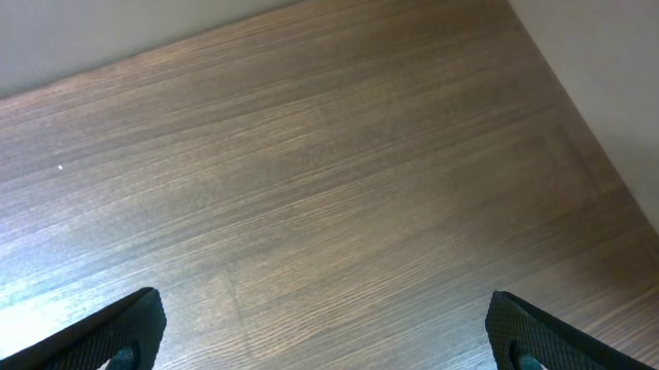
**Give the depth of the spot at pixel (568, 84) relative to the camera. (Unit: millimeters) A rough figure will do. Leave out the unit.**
438

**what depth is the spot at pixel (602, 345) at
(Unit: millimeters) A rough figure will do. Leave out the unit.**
63

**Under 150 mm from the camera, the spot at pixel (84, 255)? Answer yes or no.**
no

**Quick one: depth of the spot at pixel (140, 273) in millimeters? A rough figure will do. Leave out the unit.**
351

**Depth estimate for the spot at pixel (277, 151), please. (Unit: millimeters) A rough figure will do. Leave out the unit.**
395

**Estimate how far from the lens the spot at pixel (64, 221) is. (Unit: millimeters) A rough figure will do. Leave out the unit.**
359

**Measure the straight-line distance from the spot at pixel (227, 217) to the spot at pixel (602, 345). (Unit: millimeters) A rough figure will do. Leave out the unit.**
350

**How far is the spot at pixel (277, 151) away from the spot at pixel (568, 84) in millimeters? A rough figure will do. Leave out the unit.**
393

